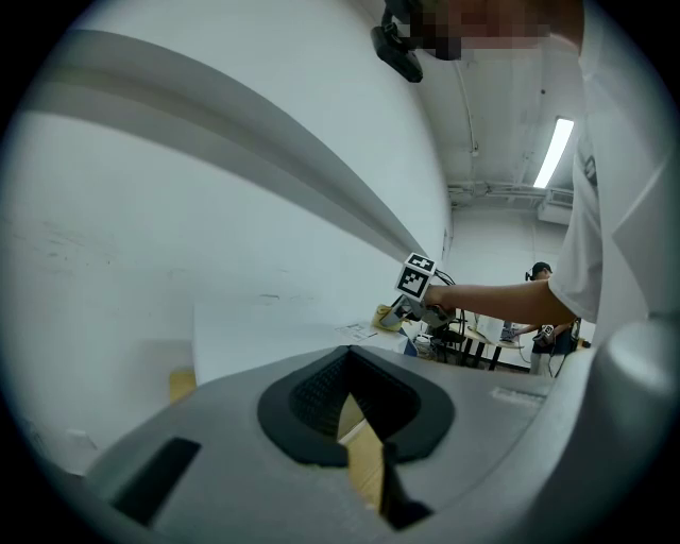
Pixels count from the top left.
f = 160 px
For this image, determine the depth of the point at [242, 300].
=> 0.46 metres
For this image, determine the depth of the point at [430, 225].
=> 1.54 metres
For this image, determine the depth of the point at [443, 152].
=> 1.78 metres
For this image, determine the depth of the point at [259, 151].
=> 0.41 metres
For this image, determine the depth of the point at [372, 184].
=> 0.63 metres
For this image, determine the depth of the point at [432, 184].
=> 1.51 metres
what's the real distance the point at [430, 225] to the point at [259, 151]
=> 1.65 metres
